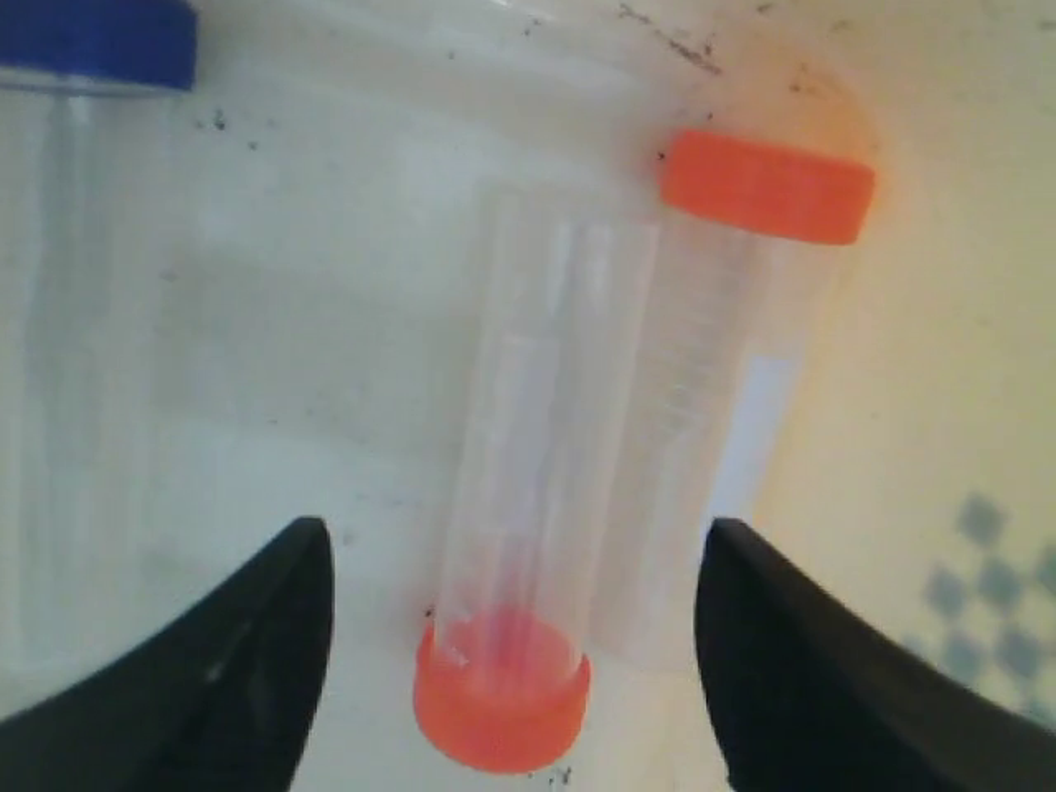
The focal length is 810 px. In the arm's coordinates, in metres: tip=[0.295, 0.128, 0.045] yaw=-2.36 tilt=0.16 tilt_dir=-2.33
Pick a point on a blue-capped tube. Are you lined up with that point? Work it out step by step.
Blue-capped tube: pixel (75, 315)
Going straight down, the gripper lands at: (481, 439)
Offset right in the picture ≈ -0.072 m
Offset up in the picture ≈ 0.027 m
Picture right, in the arm's axes = (cos(yaw), sin(yaw)) = (cos(-2.36), sin(-2.36)) = (-0.710, -0.704)
Picture up, in the arm's axes = (-sin(yaw), cos(yaw)) = (0.704, -0.710)
Move = offset right * picture right + offset up * picture up = -0.072 * (-0.710, -0.704) + 0.027 * (0.704, -0.710) = (0.070, 0.032) m
New position = tip + move = (0.295, 0.128) + (0.070, 0.032) = (0.365, 0.160) m
Distance to move = sqrt(0.070^2 + 0.032^2) = 0.077 m
Lined up (within 0.02 m)? 0.077 >= 0.02, so no
